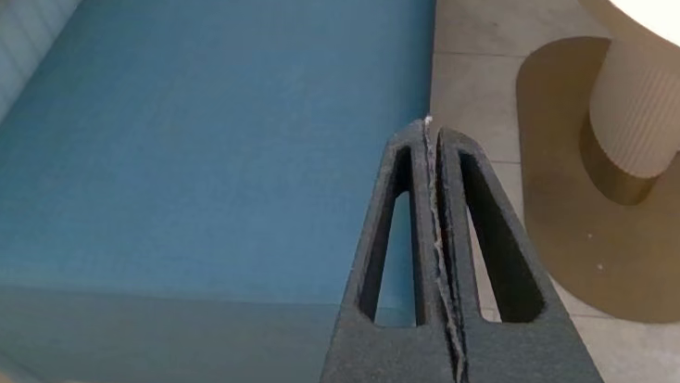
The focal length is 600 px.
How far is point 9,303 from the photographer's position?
59.7cm

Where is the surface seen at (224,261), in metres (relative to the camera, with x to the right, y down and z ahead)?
(-0.104, 0.063, 0.562)

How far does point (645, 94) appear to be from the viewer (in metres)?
0.905

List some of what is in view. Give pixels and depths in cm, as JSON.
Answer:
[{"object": "table pedestal", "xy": [645, 124], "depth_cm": 94.0}]

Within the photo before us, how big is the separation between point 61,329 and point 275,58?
37.8 cm

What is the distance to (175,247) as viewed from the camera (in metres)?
0.574

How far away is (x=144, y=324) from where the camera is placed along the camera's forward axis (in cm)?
61.1

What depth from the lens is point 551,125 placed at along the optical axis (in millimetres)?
1238

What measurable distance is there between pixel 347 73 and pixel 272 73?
0.289 ft

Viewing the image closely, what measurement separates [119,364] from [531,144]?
859 millimetres

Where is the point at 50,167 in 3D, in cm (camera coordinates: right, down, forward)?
(-29.9, -2.5, 64.3)

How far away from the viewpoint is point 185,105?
689 millimetres

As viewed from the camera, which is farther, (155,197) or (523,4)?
(523,4)

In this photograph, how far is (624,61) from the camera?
37.20 inches

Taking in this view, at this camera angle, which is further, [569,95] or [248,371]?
[569,95]

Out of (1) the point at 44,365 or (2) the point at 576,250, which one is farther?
(2) the point at 576,250

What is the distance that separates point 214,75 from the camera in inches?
28.15

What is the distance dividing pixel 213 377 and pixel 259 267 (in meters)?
0.256
